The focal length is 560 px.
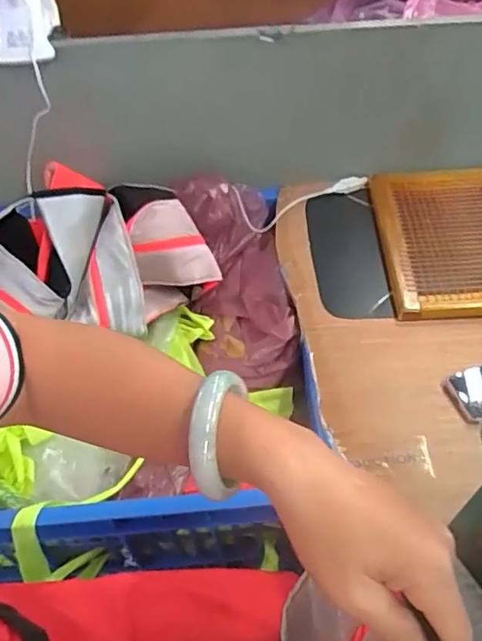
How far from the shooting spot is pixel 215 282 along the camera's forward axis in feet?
3.184

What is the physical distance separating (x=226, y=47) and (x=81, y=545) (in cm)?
74.1

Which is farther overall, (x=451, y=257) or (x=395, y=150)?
(x=395, y=150)

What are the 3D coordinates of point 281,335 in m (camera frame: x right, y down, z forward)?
(0.063, 0.032, 0.855)

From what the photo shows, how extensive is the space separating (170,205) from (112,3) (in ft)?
1.760

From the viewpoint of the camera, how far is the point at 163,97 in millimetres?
972

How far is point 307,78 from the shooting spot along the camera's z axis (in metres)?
0.944

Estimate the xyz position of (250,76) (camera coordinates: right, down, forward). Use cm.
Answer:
(1.8, -35.6, 94.4)

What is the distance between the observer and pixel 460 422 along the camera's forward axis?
69.0cm

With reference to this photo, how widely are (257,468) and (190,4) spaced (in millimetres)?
1127

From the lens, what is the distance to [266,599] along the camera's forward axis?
58.0 centimetres

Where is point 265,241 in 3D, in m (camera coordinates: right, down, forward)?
(0.044, -0.122, 1.000)

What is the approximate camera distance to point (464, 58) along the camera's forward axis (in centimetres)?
90.2

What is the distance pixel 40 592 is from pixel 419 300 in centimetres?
62.1

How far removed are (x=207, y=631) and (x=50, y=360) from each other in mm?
364

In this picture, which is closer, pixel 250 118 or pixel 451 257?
pixel 451 257

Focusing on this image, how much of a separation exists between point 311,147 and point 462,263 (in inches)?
13.13

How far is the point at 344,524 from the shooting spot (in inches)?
9.87

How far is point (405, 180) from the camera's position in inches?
39.33

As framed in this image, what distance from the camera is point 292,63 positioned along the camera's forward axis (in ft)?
3.026
